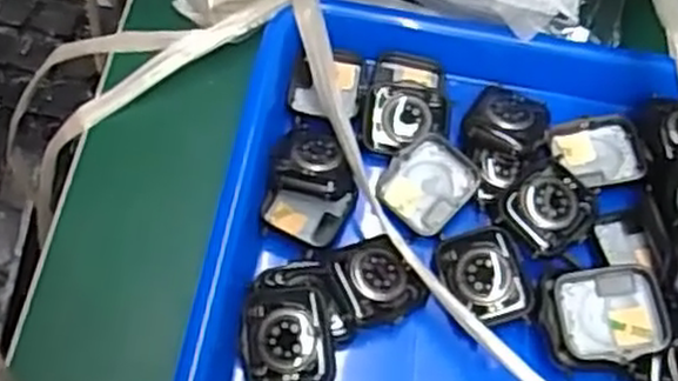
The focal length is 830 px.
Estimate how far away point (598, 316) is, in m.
0.345
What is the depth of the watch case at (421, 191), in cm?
39.4
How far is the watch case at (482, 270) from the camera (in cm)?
36.4
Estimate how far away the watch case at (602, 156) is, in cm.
40.9
